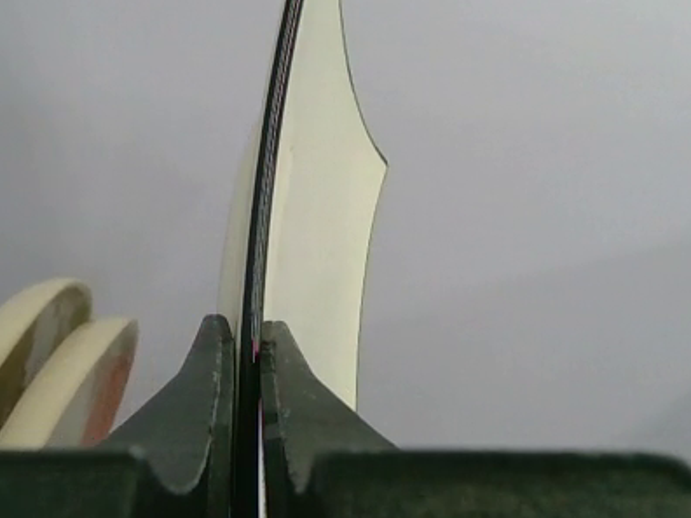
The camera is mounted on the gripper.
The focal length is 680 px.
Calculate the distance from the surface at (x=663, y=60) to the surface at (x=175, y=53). 40.6 centimeters
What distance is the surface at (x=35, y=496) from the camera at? 3.1 centimeters
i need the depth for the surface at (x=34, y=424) 18.5 centimeters
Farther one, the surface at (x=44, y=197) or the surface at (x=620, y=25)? the surface at (x=620, y=25)
